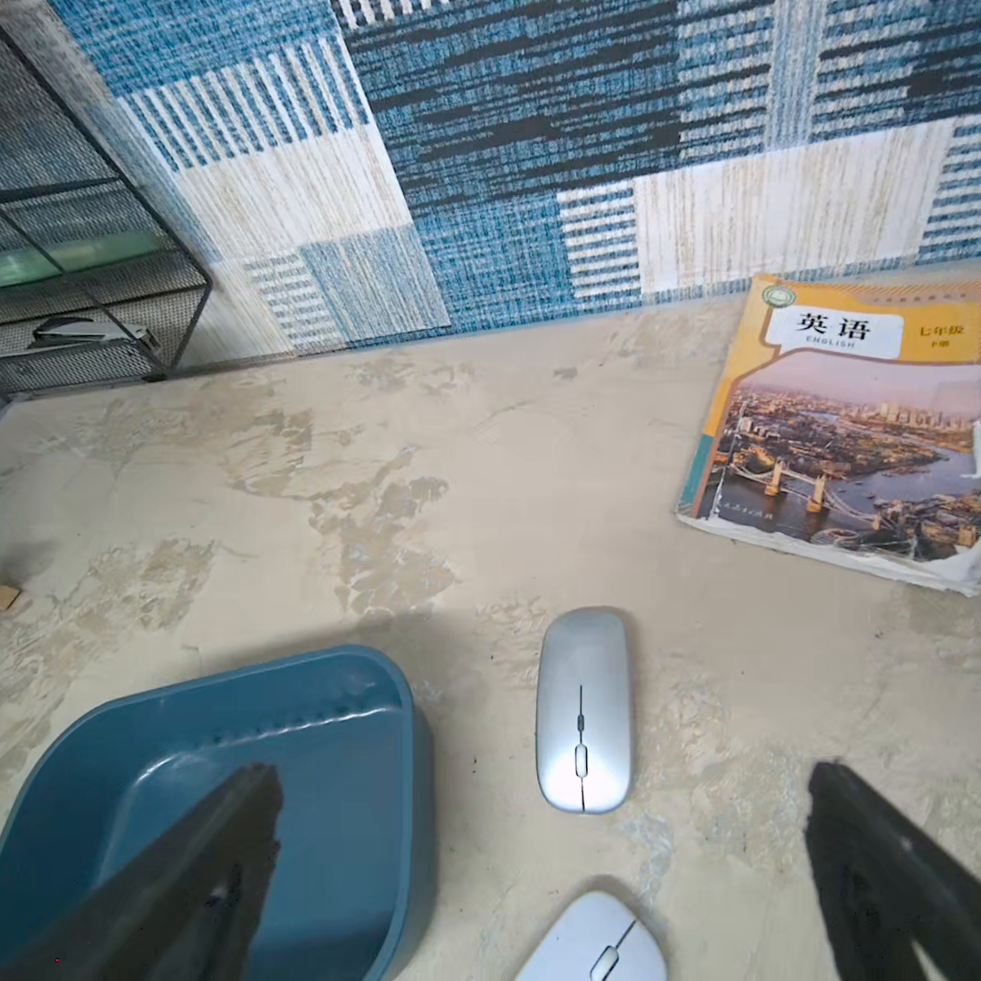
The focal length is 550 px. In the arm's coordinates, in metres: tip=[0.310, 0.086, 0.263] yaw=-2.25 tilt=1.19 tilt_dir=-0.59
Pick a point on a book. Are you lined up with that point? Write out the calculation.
Book: at (838, 468)
Going straight down, the gripper lands at: (646, 931)
Gap right in the image ≈ 0.164 m
Gap up in the image ≈ 0.241 m
Image right, in the arm's axes = (cos(yaw), sin(yaw)) = (cos(-2.25), sin(-2.25)) = (-0.628, -0.778)
Image up, in the arm's axes = (-sin(yaw), cos(yaw)) = (0.778, -0.628)
Move = gap right × image right + gap up × image up = 0.164 × (-0.628, -0.778) + 0.241 × (0.778, -0.628) = (0.085, -0.279) m
Goal = tip + move = (0.310, 0.086) + (0.085, -0.279) = (0.395, -0.193) m
Length of the move = √(0.085² + (-0.279)²) = 0.292 m
Lined up (within 0.02 m)? 0.292 ≥ 0.02, so no
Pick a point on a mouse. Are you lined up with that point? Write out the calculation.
Mouse: at (581, 686)
Going straight down, the gripper lands at: (646, 931)
Gap right in the image ≈ -0.025 m
Gap up in the image ≈ 0.111 m
Image right, in the arm's axes = (cos(yaw), sin(yaw)) = (cos(-2.25), sin(-2.25)) = (-0.628, -0.778)
Image up, in the arm's axes = (-sin(yaw), cos(yaw)) = (0.778, -0.628)
Move = gap right × image right + gap up × image up = -0.025 × (-0.628, -0.778) + 0.111 × (0.778, -0.628) = (0.102, -0.050) m
Goal = tip + move = (0.310, 0.086) + (0.102, -0.050) = (0.412, 0.036) m
Length of the move = √(0.102² + (-0.050)²) = 0.114 m
Lined up (within 0.02 m)? 0.114 ≥ 0.02, so no
